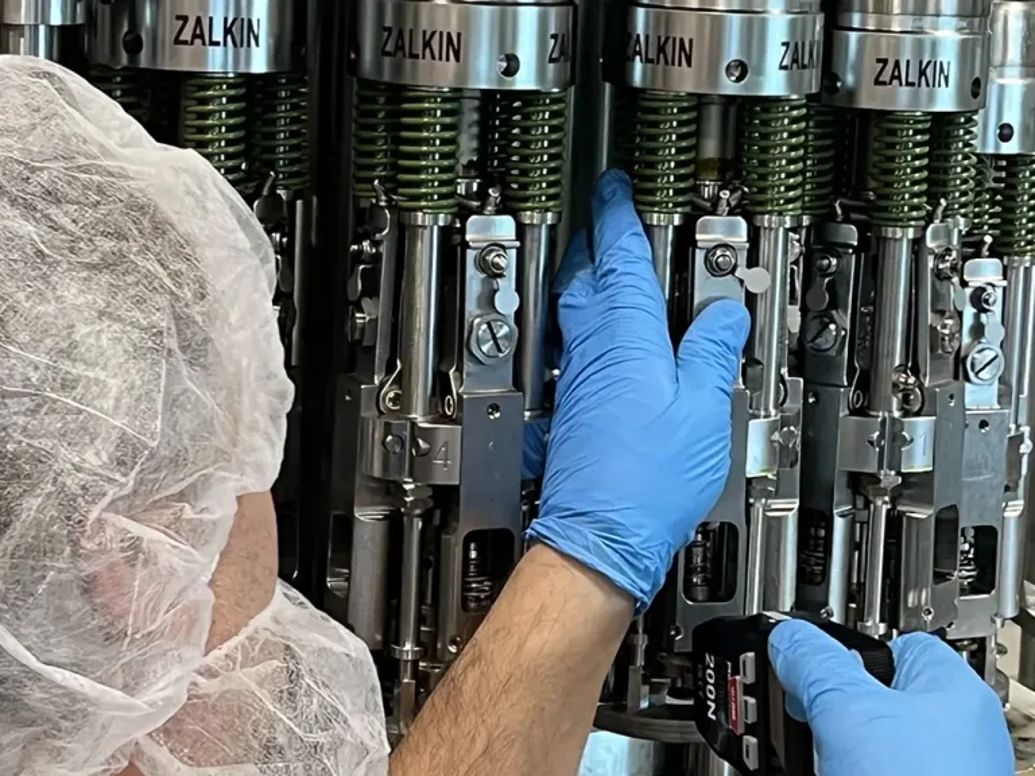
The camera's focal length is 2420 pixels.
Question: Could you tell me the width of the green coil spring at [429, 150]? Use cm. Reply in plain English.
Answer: The breadth of the green coil spring at [429, 150] is about 3 cm.

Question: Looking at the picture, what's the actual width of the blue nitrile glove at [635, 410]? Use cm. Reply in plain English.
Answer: From the image, the width of the blue nitrile glove at [635, 410] is estimated at 9 cm.

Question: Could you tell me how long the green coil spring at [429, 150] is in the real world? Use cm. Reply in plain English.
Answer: The longest visible dimension of the green coil spring at [429, 150] is 6 cm.

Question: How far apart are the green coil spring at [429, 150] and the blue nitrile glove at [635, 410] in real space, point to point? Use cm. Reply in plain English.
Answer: The green coil spring at [429, 150] and the blue nitrile glove at [635, 410] are 17 cm apart.

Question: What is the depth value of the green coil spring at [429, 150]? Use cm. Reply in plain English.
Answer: In this image, the depth of the green coil spring at [429, 150] is roughly 119 cm.

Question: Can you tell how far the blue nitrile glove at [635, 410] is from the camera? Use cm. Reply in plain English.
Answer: The blue nitrile glove at [635, 410] lies at roughly 123 cm from the camera.

